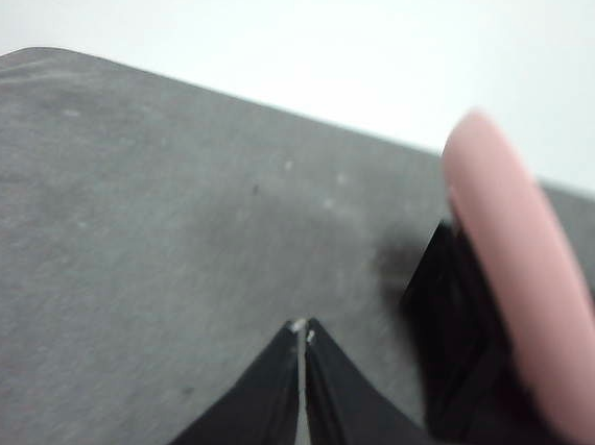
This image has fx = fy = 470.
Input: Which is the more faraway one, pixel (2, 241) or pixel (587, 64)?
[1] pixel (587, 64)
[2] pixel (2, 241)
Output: 1
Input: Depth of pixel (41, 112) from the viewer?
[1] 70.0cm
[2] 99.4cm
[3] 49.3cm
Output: 3
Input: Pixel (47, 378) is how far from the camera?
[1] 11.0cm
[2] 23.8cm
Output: 2
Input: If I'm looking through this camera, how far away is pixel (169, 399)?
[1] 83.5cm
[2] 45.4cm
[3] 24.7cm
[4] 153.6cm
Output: 3
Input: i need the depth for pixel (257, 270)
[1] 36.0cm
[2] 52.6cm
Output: 1
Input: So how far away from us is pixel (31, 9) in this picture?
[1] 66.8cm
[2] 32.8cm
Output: 1
